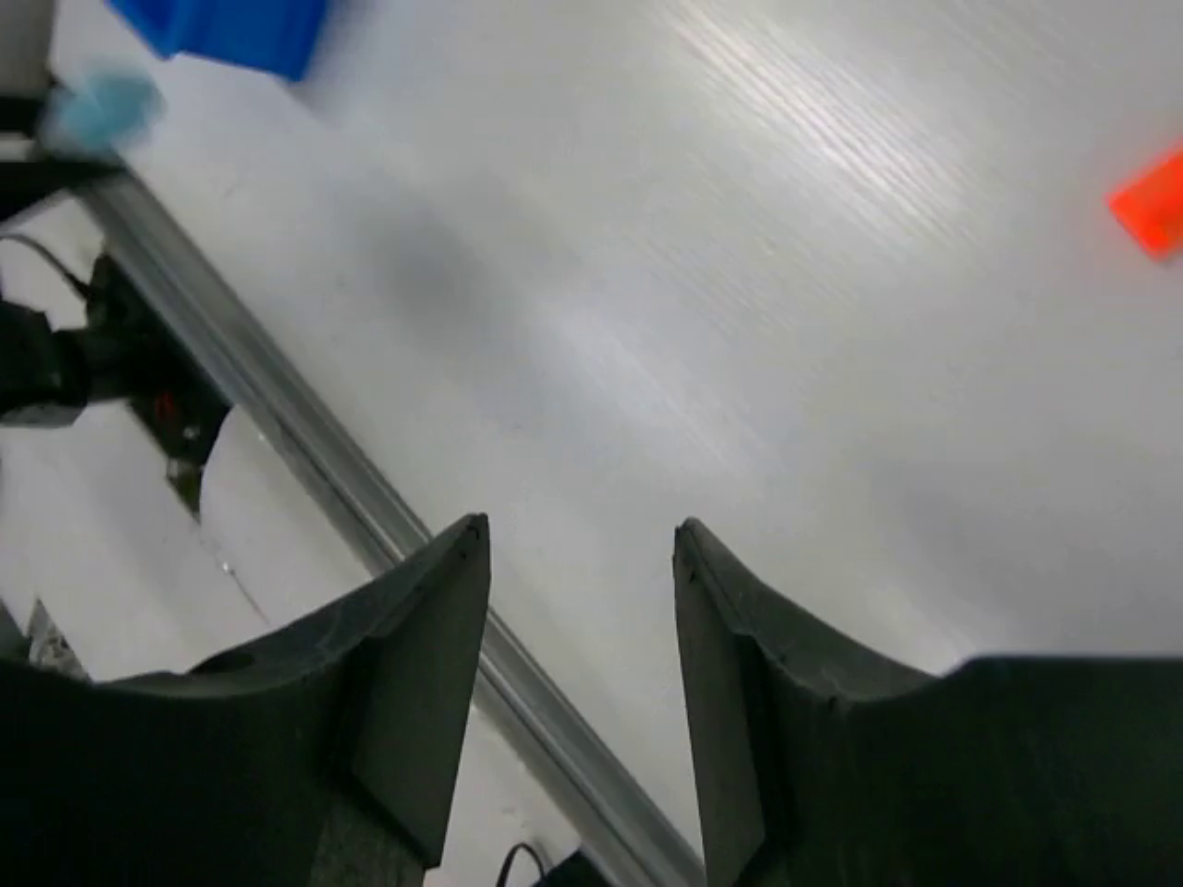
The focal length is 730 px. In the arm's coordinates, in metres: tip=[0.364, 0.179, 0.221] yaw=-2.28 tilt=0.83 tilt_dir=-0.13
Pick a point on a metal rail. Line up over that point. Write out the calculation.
Metal rail: at (634, 845)
Where the gripper would land: (834, 400)
Gap right in the image ≈ -0.104 m
Gap up in the image ≈ -0.281 m
Image right, in the arm's axes = (cos(yaw), sin(yaw)) = (cos(-2.28), sin(-2.28)) = (-0.651, -0.759)
Image up, in the arm's axes = (-sin(yaw), cos(yaw)) = (0.759, -0.651)
Move = gap right * image right + gap up * image up = -0.104 * (-0.651, -0.759) + (-0.281) * (0.759, -0.651) = (-0.146, 0.262) m
New position = tip + move = (0.364, 0.179) + (-0.146, 0.262) = (0.218, 0.441) m
Distance to move = sqrt((-0.146)^2 + 0.262^2) = 0.300 m
Lined up before the move (within 0.02 m)? 0.300 >= 0.02, so no
